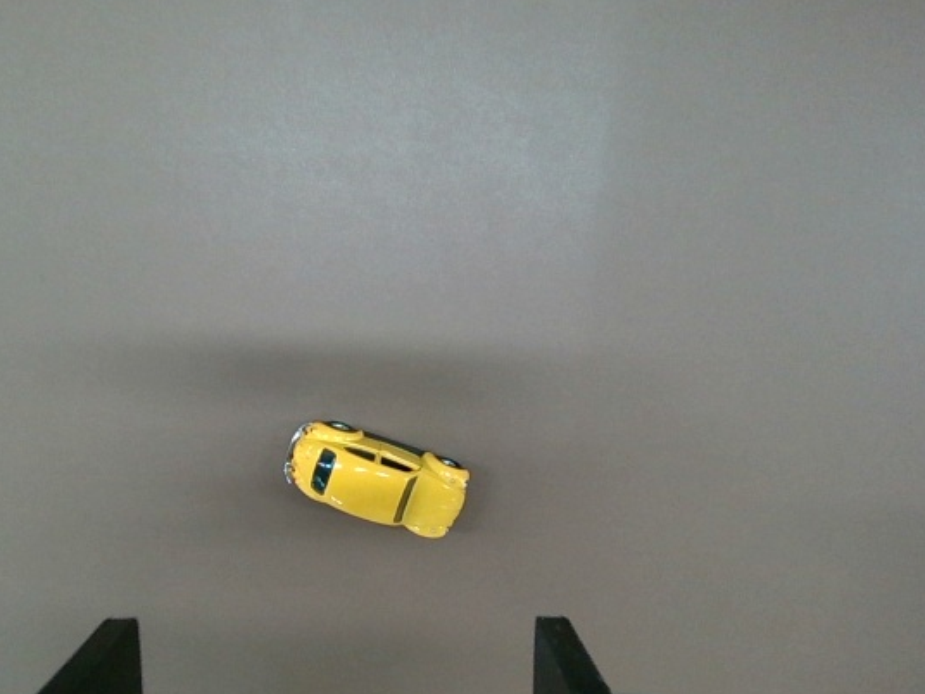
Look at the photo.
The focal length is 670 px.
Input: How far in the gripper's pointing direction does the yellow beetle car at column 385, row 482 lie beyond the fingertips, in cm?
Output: 21.2 cm ahead.
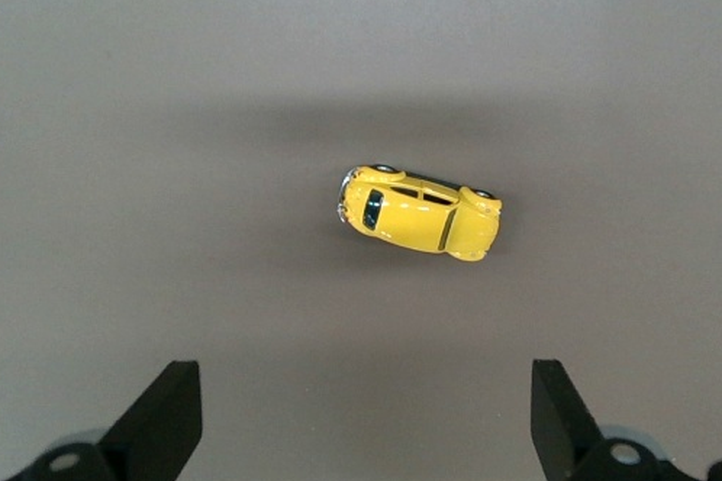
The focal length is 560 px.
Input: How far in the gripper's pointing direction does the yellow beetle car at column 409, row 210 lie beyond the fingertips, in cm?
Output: 19.2 cm ahead.
